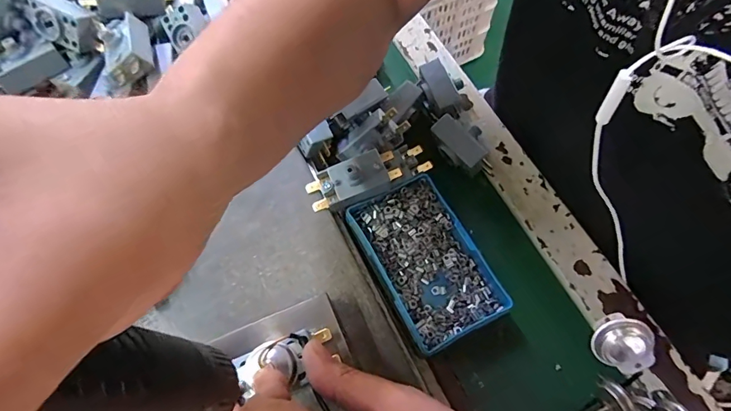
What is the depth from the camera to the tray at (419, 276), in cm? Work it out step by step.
Edge pixels: (389, 190), (470, 332)
True size parallel to the image plane ≈ 11.9 cm
Size in pixels = √((470 - 389)² + (332 - 190)²) = 163 px
Focal length ≈ 430 px
Distance = focal length × true size / size in pixels = 430 × 11.9 / 163 = 31.4 cm
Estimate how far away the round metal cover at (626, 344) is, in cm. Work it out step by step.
Edge pixels: (590, 344), (655, 344)
True size parallel to the image plane ≈ 3.2 cm
Size in pixels = 655 - 590 = 65 px
Distance = focal length × true size / size in pixels = 430 × 3.2 / 65 = 21.2 cm
